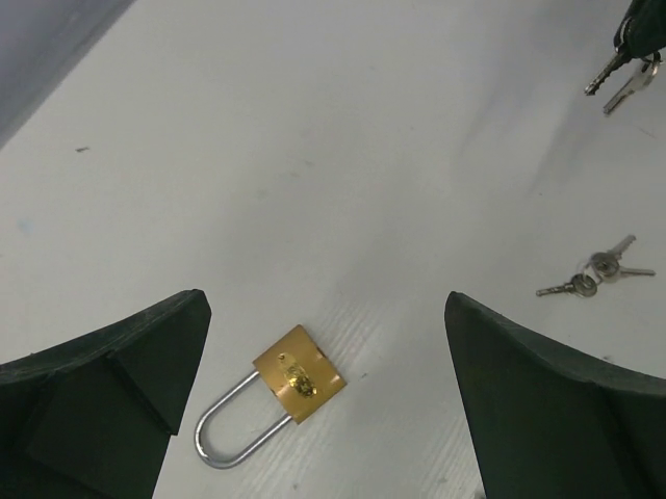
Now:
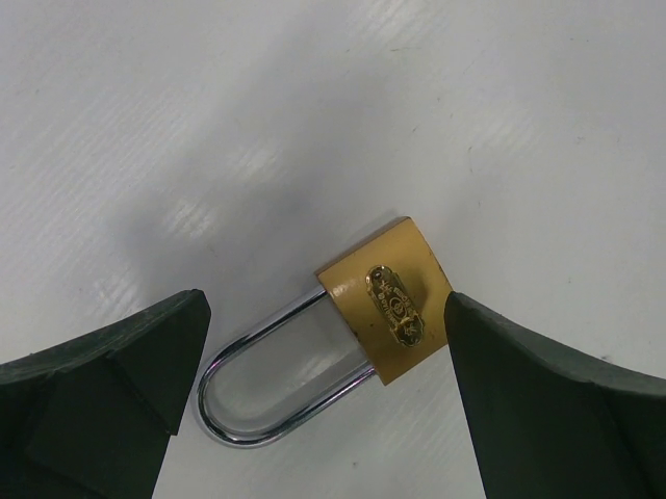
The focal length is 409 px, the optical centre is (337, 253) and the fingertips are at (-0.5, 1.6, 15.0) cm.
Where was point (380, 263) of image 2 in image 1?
[285, 350]
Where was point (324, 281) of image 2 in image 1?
[254, 364]
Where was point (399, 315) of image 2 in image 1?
[296, 378]
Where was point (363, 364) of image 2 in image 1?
[284, 414]
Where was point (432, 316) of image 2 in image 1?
[319, 379]
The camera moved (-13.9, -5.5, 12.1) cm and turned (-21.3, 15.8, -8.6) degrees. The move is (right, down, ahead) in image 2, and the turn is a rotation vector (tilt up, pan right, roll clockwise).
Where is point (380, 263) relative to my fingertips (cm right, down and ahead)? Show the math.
Same point in image 1: (285, 350)
Lens distortion: small
Corrected for the turn = (285, 350) rotated by (21.3, -15.8, 8.6) degrees = (160, 178)
Disparity in x = 160 - 380 = -220 px
Pixels from centre = 160 - 337 = -177 px
Depth = (focal length * move right - pixels from centre * move ahead) / disparity = (409 * (-13.9) - (-177) * 12.1) / (-220) = (-5685.1 - (-2141.7)) / (-220) = -3543.4 / (-220) = 16.1 cm
Right of the camera = (x - centre x) * depth / focal length = (380 - 337) * 16.1 / 409 = 1.7 cm
Down from the camera = (y - centre y) * depth / focal length = (263 - 253) * 16.1 / 409 = 0.4 cm
Offset = (right, down, depth) - fingertips = (1.7, 0.4, 16.1) - (-0.5, 1.6, 15.0) = (2.2, -1.2, 1.1) cm
Between the fingers? no
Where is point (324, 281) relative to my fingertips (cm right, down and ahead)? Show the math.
Same point in image 1: (254, 364)
Lens distortion: small
Corrected for the turn = (254, 364) rotated by (21.3, -15.8, 8.6) degrees = (124, 188)
Disparity in x = 124 - 324 = -200 px
Pixels from centre = 124 - 337 = -213 px
Depth = (focal length * move right - pixels from centre * move ahead) / disparity = (409 * (-13.9) - (-213) * 12.1) / (-200) = (-5685.1 - (-2577.3)) / (-200) = -3107.8 / (-200) = 15.5 cm
Right of the camera = (x - centre x) * depth / focal length = (324 - 337) * 15.5 / 409 = -0.5 cm
Down from the camera = (y - centre y) * depth / focal length = (281 - 253) * 15.5 / 409 = 1.1 cm
Offset = (right, down, depth) - fingertips = (-0.5, 1.1, 15.5) - (-0.5, 1.6, 15.0) = (0.0, -0.5, 0.5) cm
Between the fingers? maybe
